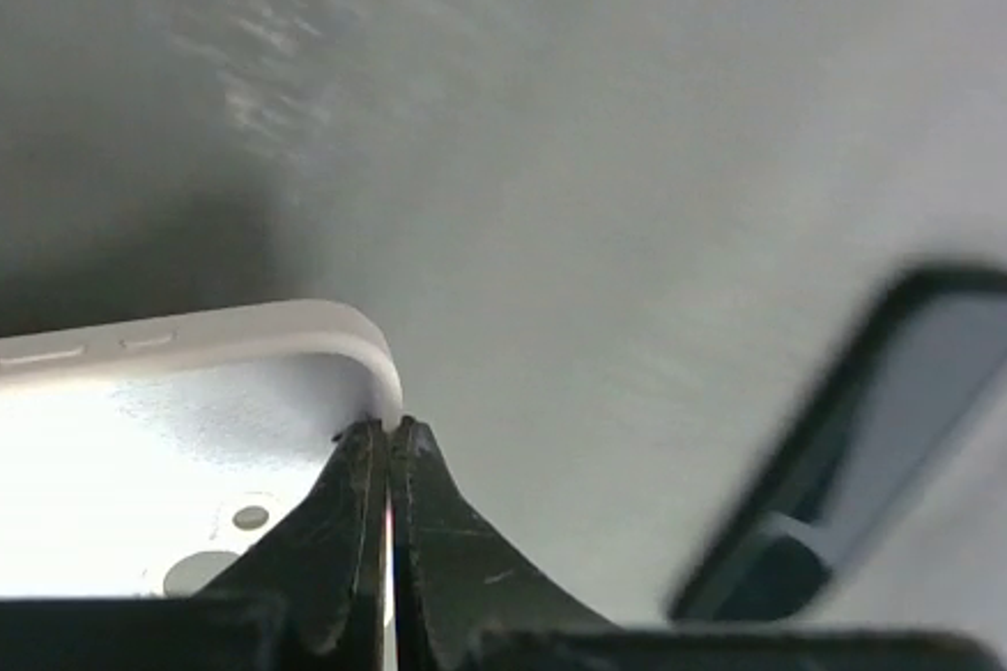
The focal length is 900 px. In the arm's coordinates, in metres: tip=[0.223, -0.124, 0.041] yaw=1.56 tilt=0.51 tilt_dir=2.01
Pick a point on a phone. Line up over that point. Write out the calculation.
Phone: at (104, 458)
Going straight down, the gripper lands at: (318, 341)
Error right in the picture ≈ -0.044 m
Error up in the picture ≈ 0.006 m, after correcting for the viewing angle (in raw pixels, the point is below the landing spot)
Picture right, in the arm's axes = (cos(yaw), sin(yaw)) = (cos(1.56), sin(1.56)) = (0.011, 1.000)
Picture up, in the arm's axes = (-sin(yaw), cos(yaw)) = (-1.000, 0.011)
Move = error right × picture right + error up × picture up = -0.044 × (0.011, 1.000) + 0.006 × (-1.000, 0.011) = (-0.006, -0.044) m
Target = tip + move = (0.223, -0.124) + (-0.006, -0.044) = (0.217, -0.168) m
Length of the move = √((-0.006)² + (-0.044)²) = 0.044 m
Lined up to begin with (within 0.02 m)? 0.044 ≥ 0.02, so no
